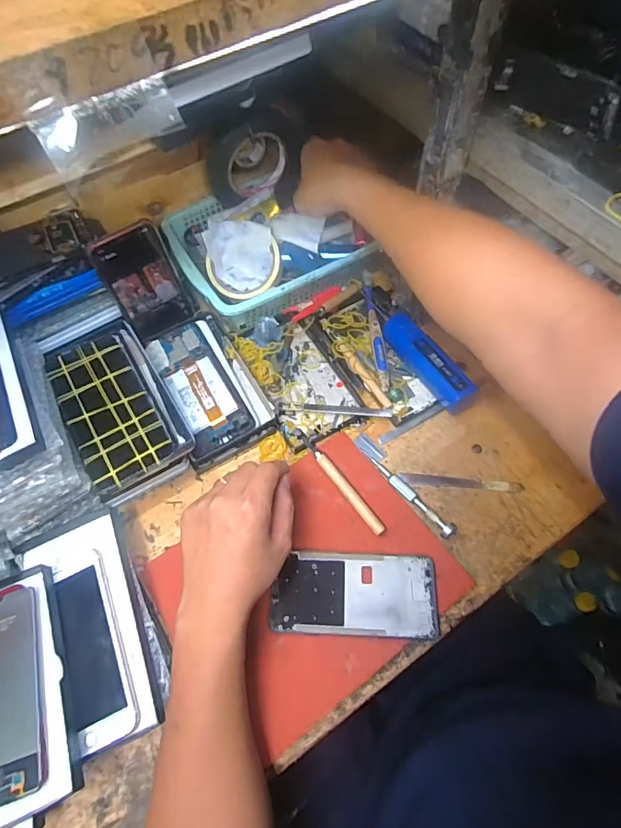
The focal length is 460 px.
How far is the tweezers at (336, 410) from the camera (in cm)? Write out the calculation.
Edges: (277, 408), (393, 413)
True span parallel to the image plane ≈ 13.3 cm
Apparent span = sqrt((393 - 277)^2 + (413 - 408)^2) = 116 px
Distance from the camera = focal length * true span / apparent span = 460 * 13.3 / 116 = 52.7 cm
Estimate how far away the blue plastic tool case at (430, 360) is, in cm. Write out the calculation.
Edges: (388, 316), (466, 401)
True span parallel to the image plane ≈ 13.3 cm
Apparent span = sqrt((466 - 388)^2 + (401 - 316)^2) = 115 px
Distance from the camera = focal length * true span / apparent span = 460 * 13.3 / 115 = 53.2 cm
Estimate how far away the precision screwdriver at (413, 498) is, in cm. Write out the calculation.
Edges: (360, 446), (452, 536)
True span parallel to the image plane ≈ 13.4 cm
Apparent span = sqrt((452 - 360)^2 + (536 - 446)^2) = 129 px
Distance from the camera = focal length * true span / apparent span = 460 * 13.4 / 129 = 47.8 cm
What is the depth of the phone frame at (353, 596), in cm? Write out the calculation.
Edges: (270, 592), (437, 598)
True span parallel to the image plane ≈ 15.6 cm
Apparent span = sqrt((437 - 270)^2 + (598 - 592)^2) = 167 px
Distance from the camera = focal length * true span / apparent span = 460 * 15.6 / 167 = 43.0 cm
